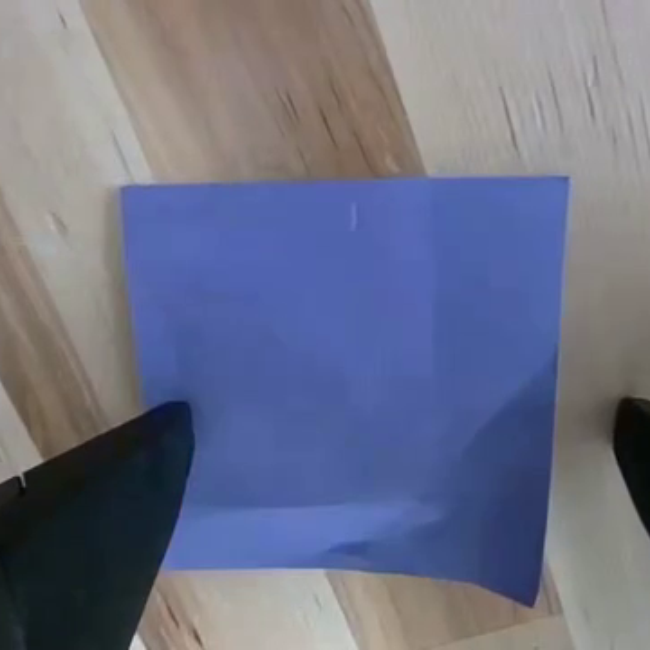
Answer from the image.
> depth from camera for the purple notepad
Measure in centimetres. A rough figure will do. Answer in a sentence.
It's 10 centimeters away.
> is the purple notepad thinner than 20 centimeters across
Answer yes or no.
Yes
